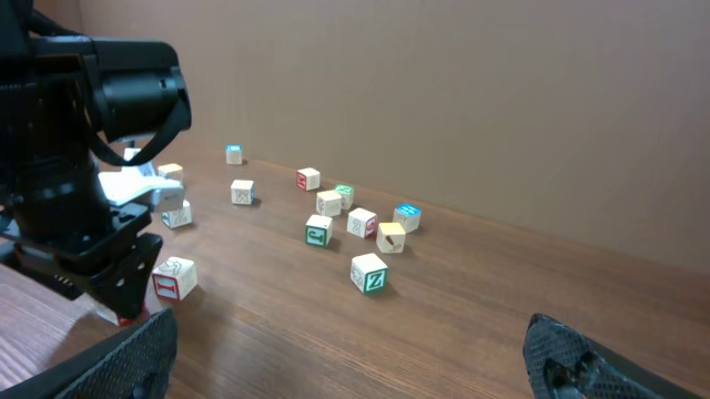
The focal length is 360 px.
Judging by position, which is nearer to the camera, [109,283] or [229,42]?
[109,283]

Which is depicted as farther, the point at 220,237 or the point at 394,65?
the point at 394,65

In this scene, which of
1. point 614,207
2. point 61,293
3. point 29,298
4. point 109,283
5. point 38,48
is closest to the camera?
point 38,48

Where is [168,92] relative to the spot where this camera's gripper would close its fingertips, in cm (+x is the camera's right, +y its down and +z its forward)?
(-12.9, -10.9, 15.6)

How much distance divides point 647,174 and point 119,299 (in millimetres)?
641

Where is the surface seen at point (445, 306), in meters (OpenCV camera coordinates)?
(0.102, 0.118, 0.392)

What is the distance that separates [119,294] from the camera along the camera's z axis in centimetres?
27.7

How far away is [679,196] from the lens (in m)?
0.488

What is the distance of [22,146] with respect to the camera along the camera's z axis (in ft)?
0.702

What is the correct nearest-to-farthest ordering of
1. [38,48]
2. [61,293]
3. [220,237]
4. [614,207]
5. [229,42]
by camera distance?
[38,48] < [61,293] < [220,237] < [614,207] < [229,42]

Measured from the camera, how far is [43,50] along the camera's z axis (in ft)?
0.666

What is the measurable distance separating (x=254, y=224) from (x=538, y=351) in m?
0.465

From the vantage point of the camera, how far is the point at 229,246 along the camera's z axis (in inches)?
18.05

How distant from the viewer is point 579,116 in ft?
1.660

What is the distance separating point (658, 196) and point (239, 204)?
2.007ft

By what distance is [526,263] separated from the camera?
49.0cm

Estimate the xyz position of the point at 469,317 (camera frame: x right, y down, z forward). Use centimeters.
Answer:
(12.5, 12.7, 38.1)

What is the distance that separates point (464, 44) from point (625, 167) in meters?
0.289

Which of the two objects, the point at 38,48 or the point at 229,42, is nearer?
the point at 38,48

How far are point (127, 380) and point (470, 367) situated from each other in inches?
12.22

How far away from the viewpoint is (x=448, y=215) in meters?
0.603

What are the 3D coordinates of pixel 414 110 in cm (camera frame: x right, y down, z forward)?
(10.5, -14.7, 60.1)

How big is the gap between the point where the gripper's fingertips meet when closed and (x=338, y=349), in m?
0.252

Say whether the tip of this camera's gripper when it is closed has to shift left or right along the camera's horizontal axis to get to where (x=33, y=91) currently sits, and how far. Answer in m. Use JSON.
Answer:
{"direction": "left", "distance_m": 0.185}

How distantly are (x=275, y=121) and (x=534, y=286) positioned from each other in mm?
541

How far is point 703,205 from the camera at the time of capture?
481mm

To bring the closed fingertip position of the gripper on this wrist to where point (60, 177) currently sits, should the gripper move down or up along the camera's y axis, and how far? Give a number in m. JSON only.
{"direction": "up", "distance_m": 0.048}
